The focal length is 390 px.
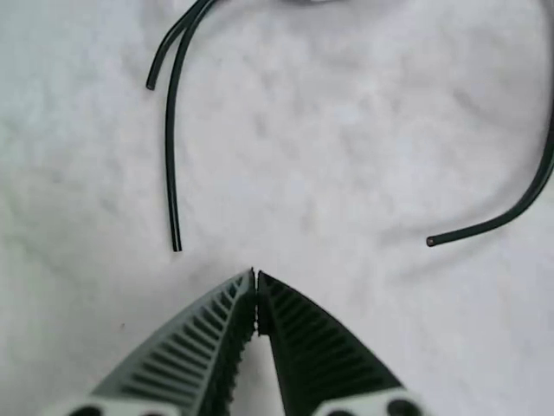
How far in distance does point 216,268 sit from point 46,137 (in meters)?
0.081

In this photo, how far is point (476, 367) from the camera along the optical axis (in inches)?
4.72

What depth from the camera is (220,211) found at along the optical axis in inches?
5.28

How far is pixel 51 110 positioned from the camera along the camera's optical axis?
0.147 metres

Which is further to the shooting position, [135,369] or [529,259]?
[529,259]

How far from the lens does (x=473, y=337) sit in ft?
0.397

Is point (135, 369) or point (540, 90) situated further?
point (540, 90)

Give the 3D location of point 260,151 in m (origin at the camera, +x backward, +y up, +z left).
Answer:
(-0.134, 0.018, 0.003)

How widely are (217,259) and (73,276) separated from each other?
0.173ft

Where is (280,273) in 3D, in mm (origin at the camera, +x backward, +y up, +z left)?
(-129, -23, -4)

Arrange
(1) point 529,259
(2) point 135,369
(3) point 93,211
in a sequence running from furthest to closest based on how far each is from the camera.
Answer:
(3) point 93,211, (1) point 529,259, (2) point 135,369

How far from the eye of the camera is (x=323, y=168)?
131 millimetres

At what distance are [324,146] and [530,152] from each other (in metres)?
0.064

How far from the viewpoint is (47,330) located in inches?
5.47

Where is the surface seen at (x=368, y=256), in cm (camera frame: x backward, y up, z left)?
(-12.6, -1.7, -3.2)

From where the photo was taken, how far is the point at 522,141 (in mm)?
124

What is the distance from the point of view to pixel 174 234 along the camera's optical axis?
13.5 centimetres

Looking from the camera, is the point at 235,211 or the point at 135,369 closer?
the point at 135,369

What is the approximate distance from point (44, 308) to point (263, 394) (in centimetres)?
8.2

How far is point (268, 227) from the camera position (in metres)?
0.131

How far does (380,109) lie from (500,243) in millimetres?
56

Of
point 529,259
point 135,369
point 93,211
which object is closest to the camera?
point 135,369

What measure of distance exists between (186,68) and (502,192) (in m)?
0.113
